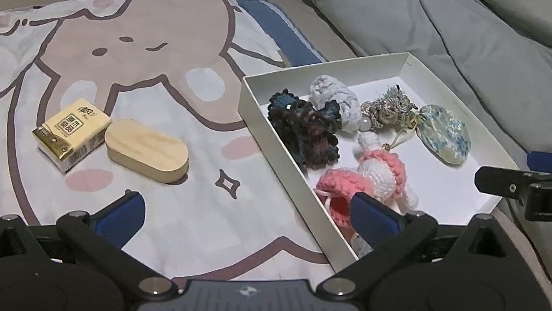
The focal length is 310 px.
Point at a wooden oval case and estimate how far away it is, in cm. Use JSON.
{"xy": [148, 151], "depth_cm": 29.1}
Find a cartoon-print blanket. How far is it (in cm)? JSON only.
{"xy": [114, 43], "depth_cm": 42.3}
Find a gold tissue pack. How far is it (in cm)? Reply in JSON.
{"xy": [71, 132], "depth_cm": 27.6}
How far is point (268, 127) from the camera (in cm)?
30.5
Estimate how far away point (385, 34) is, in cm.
49.5
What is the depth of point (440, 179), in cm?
34.3
